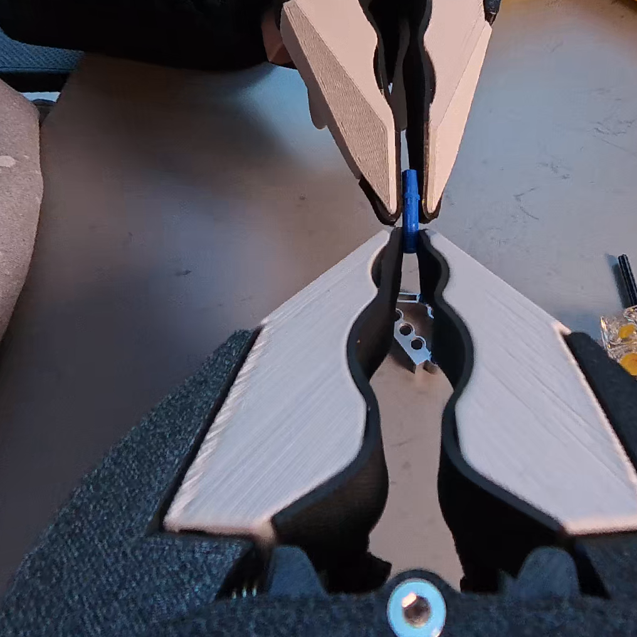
How far is point <481, 93> from where the picture was taken, in millimetres? Tell me briefly. Answer: Somewhere near 300 millimeters.
Please tell me the depth of the table at pixel <563, 103> as seen from the camera. Give it in millimetres. Tell me briefly. Answer: Close to 292 millimeters.
Say whether point <559, 540> is located less than 150 millimeters from the camera that shot this. Answer: Yes
